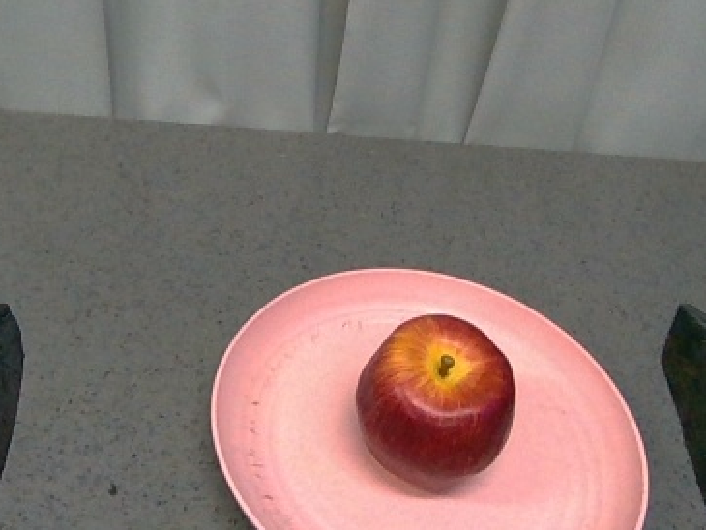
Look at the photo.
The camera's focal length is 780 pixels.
Operator: Quick one: is the apple under 7 in wide? Return a boolean.
Robot: true
